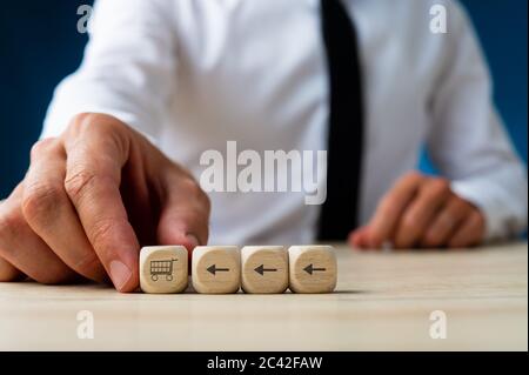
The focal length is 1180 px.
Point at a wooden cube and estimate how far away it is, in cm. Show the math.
Position in the image: (163, 268)
Endpoints: (140, 280), (187, 258)
Size in the image = sqrt((187 - 140)^2 + (280 - 258)^2) = 52 px
Real size: about 2.2 cm
Depth = focal length * real size / size in the image = 1180 * 2.2 / 52 = 49.9 cm
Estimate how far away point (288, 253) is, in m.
0.49
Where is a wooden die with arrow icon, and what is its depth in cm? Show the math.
Position in the image: (265, 269)
Endpoints: (259, 246), (270, 292)
Size in the image = sqrt((270 - 259)^2 + (292 - 246)^2) = 47 px
Real size: about 2.0 cm
Depth = focal length * real size / size in the image = 1180 * 2.0 / 47 = 50.2 cm
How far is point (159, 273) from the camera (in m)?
0.49
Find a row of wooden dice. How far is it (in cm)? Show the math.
Position in the image: (239, 269)
Endpoints: (140, 269), (335, 269)
Size in the image = 335 - 140 = 195 px
Real size: about 8.1 cm
Depth = focal length * real size / size in the image = 1180 * 8.1 / 195 = 49.0 cm
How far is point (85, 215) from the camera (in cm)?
50.7
